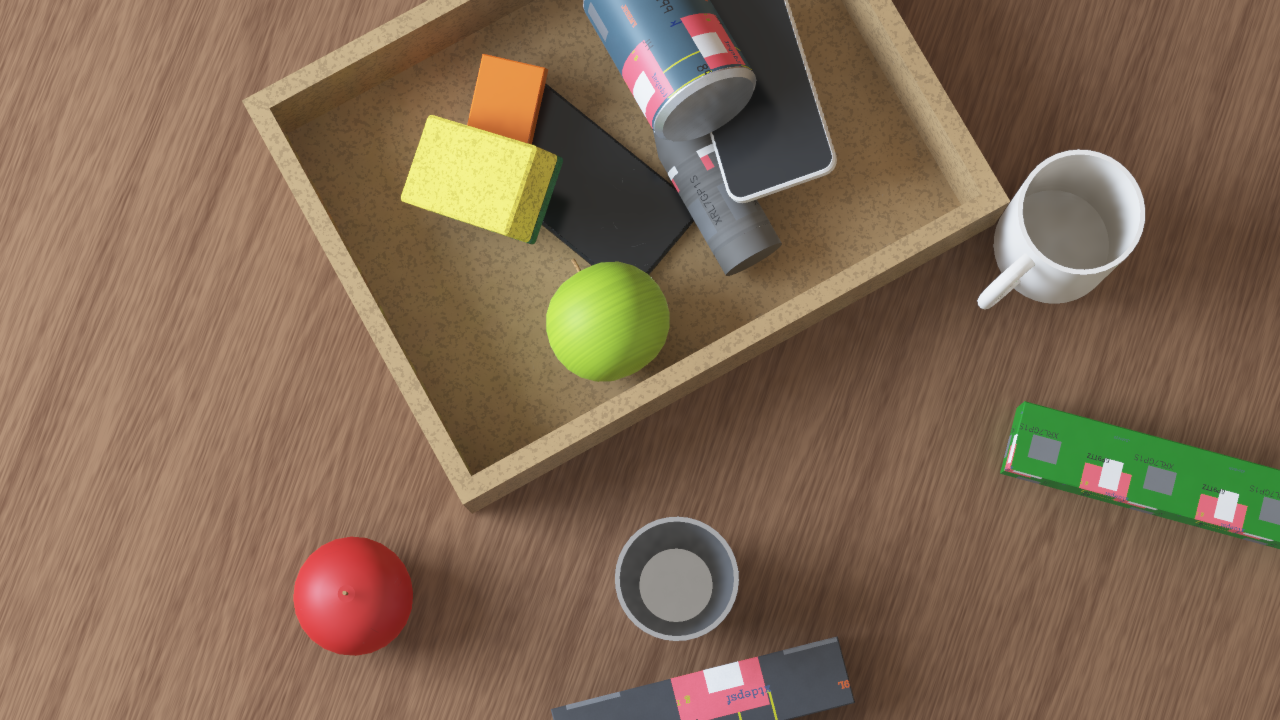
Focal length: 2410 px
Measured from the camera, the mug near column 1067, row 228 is 1.61 m away.
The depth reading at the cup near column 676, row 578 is 1.58 m.
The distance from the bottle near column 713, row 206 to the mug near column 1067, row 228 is 0.24 m.
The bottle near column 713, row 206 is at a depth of 1.58 m.
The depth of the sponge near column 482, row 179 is 1.54 m.
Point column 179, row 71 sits 1.64 m from the camera.
